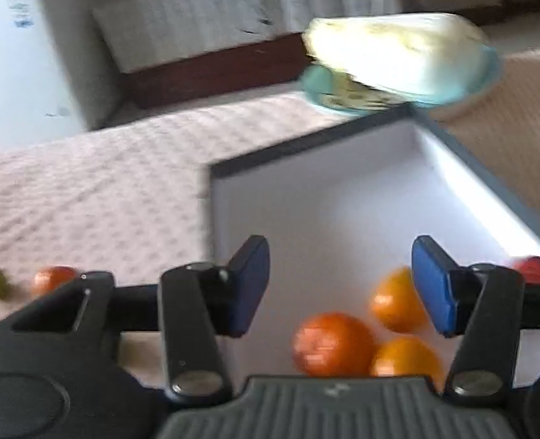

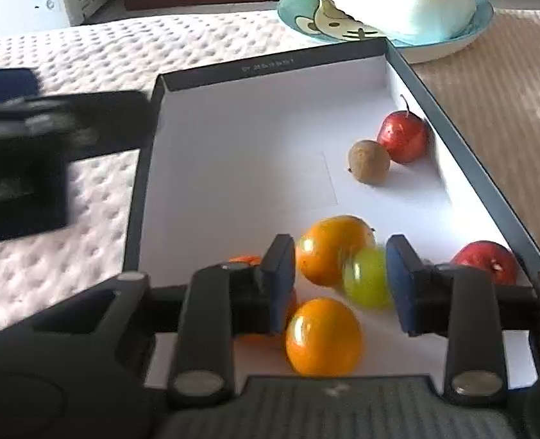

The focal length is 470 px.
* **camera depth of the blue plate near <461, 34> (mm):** 363
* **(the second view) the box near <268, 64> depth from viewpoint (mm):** 332
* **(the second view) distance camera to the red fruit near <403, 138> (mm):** 272
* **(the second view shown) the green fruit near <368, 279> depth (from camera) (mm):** 202
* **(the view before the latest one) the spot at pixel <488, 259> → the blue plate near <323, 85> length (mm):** 291
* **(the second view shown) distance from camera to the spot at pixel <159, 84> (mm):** 325
